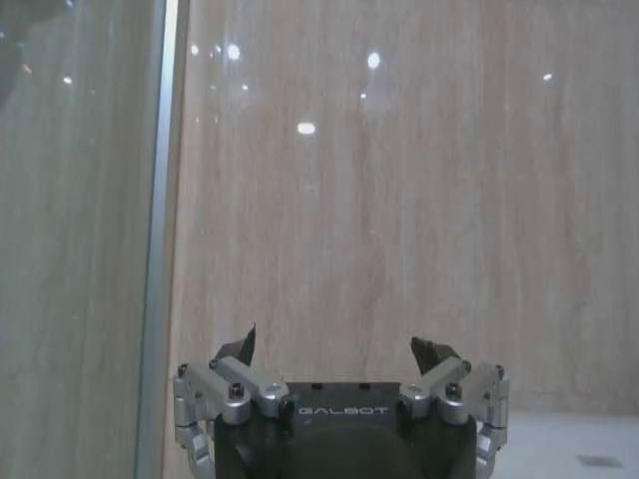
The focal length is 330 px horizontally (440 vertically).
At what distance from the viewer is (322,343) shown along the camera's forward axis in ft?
1.651

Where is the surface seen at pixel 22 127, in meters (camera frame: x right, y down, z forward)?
(-0.510, -0.154, 0.548)

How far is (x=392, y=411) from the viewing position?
0.113 metres

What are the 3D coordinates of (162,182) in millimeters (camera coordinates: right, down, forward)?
(-250, -77, 505)

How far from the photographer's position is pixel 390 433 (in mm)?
106

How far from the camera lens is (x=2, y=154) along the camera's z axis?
21.41 inches

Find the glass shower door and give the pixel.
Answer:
(80,230)

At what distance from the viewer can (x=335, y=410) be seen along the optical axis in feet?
0.370

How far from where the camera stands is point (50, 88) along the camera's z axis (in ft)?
1.811

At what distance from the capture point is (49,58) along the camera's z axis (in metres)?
0.559

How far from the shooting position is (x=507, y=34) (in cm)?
55.4
